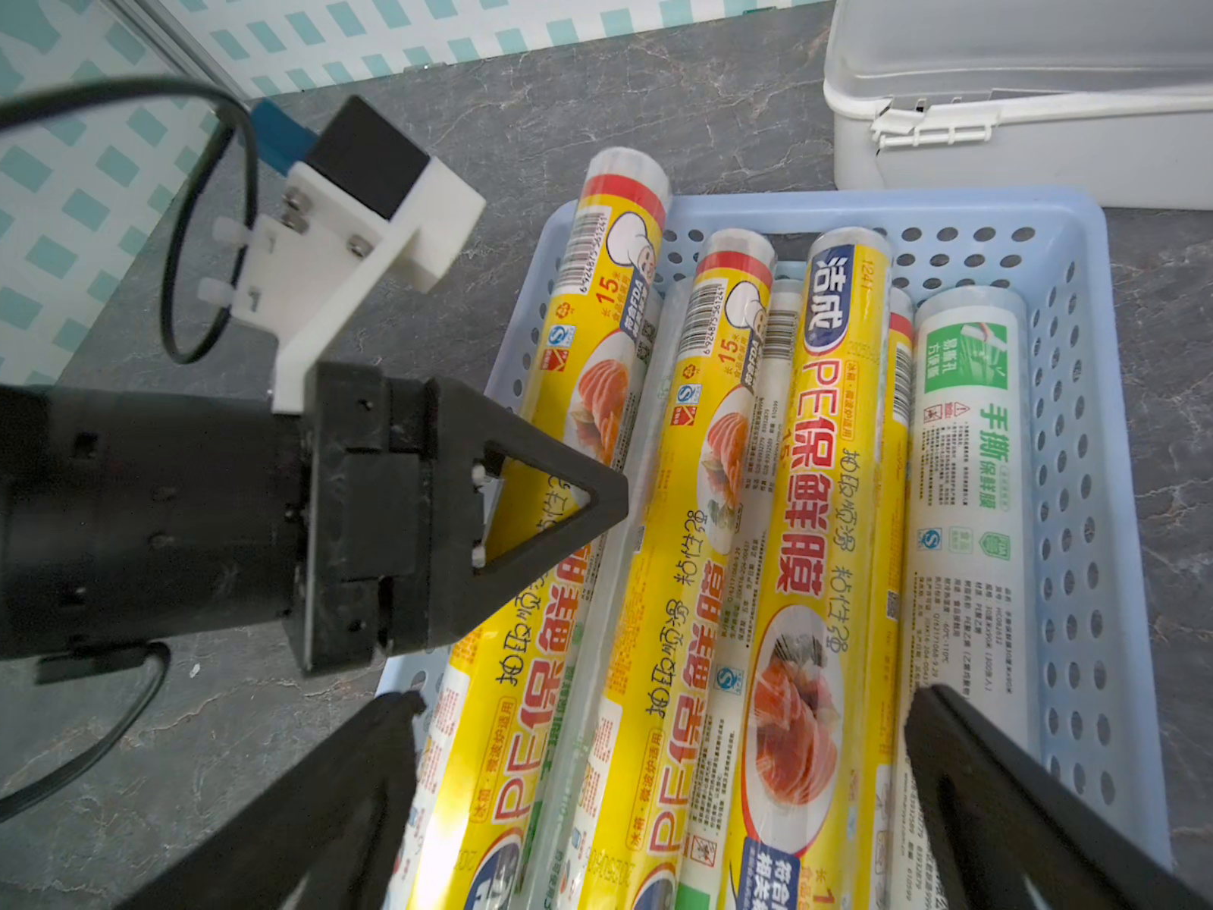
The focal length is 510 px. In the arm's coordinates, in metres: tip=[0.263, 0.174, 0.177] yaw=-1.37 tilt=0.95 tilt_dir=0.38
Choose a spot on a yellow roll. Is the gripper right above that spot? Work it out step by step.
Yellow roll: pixel (609, 314)
Going straight down, the gripper lands at: (737, 723)
Offset right in the image ≈ -0.035 m
Offset up in the image ≈ 0.139 m
Image right, in the arm's axes = (cos(yaw), sin(yaw)) = (cos(-1.37), sin(-1.37)) = (0.199, -0.980)
Image up, in the arm's axes = (-sin(yaw), cos(yaw)) = (0.980, 0.199)
Move = offset right × image right + offset up × image up = -0.035 × (0.199, -0.980) + 0.139 × (0.980, 0.199) = (0.129, 0.062) m
Target = tip + move = (0.263, 0.174) + (0.129, 0.062) = (0.392, 0.236) m
Distance to move = √(0.129² + 0.062²) = 0.143 m
Lined up (within 0.02 m)? 0.143 ≥ 0.02, so no
